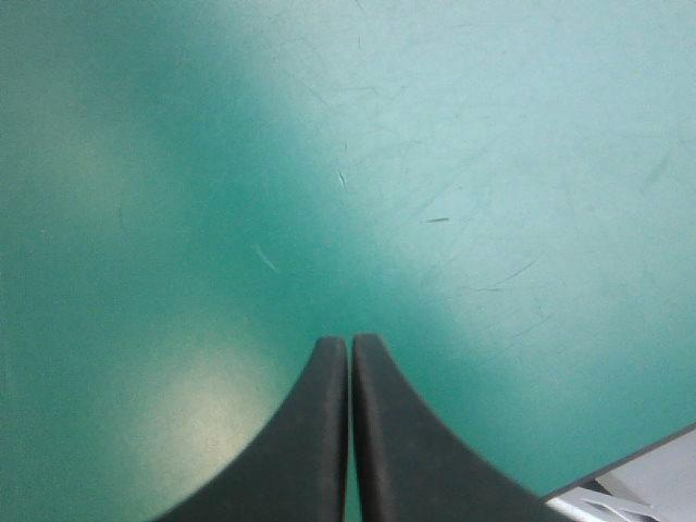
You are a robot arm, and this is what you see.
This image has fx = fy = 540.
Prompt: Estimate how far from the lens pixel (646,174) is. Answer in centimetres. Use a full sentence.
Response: In camera coordinates, pixel (646,174) has a depth of 24.6 centimetres.

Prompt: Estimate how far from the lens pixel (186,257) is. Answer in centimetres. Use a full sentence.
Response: In camera coordinates, pixel (186,257) has a depth of 27.9 centimetres.

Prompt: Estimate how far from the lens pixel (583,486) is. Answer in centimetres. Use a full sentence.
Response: In camera coordinates, pixel (583,486) has a depth of 23.6 centimetres.

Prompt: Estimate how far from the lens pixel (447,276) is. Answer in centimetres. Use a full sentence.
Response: In camera coordinates, pixel (447,276) has a depth of 25.6 centimetres.

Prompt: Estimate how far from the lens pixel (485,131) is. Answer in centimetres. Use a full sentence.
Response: In camera coordinates, pixel (485,131) has a depth of 26.1 centimetres.

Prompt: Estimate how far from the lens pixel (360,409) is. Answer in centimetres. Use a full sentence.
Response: In camera coordinates, pixel (360,409) has a depth of 9.2 centimetres.

